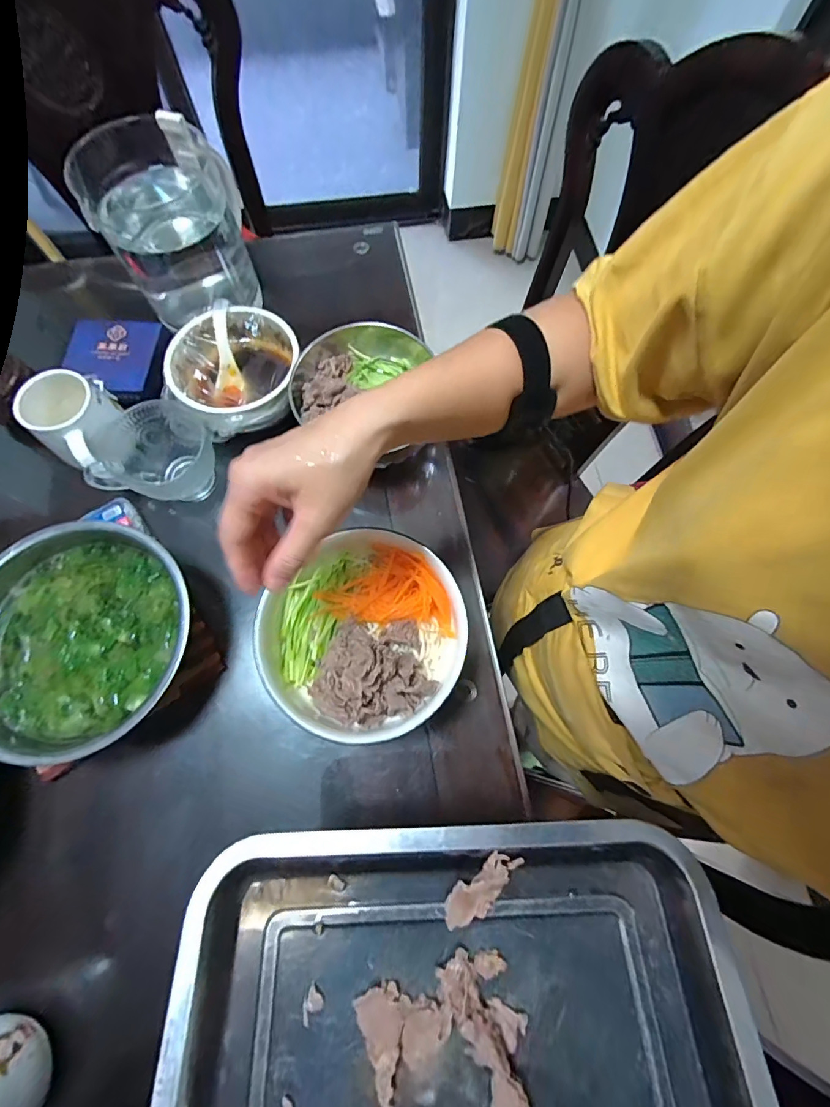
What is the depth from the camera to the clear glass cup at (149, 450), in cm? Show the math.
Edge pixels: (83, 473), (215, 473)
Physical size across the view ~ 15.8 cm
Size in pixels = 215 - 83 = 132 px
Focal length ~ 440 px
Distance = focal length * physical size / size in pixels = 440 * 15.8 / 132 = 52.7 cm
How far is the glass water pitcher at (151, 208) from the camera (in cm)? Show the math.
Edge pixels: (109, 122), (208, 312)
Physical size across the view ~ 26.1 cm
Size in pixels = sqrt((208 - 109)**2 + (312 - 122)**2) = 214 px
Distance = focal length * physical size / size in pixels = 440 * 26.1 / 214 = 53.7 cm
